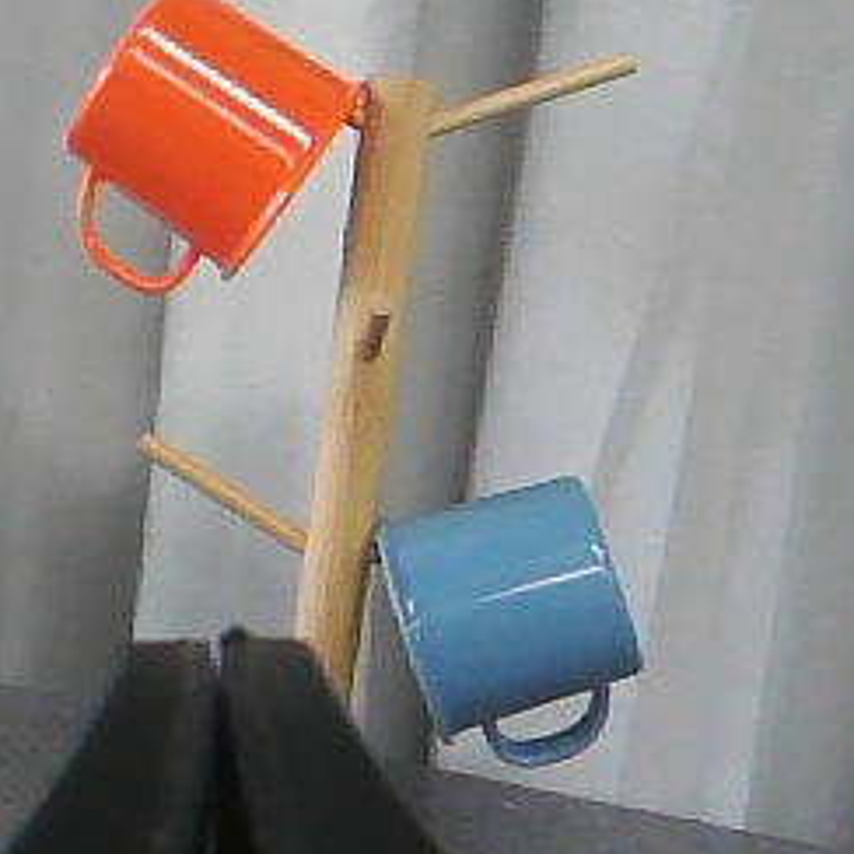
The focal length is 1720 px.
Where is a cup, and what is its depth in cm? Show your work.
Position in the image: (512, 614)
Edge pixels: (477, 501), (559, 762)
Size in pixels = √((559 - 477)² + (762 - 501)²) = 274 px
Actual size ≈ 9.2 cm
Depth = focal length · actual size / size in pixels = 1720 · 9.2 / 274 = 57.8 cm
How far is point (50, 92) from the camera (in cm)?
71.7
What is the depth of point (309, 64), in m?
0.521
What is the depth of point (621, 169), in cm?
65.1
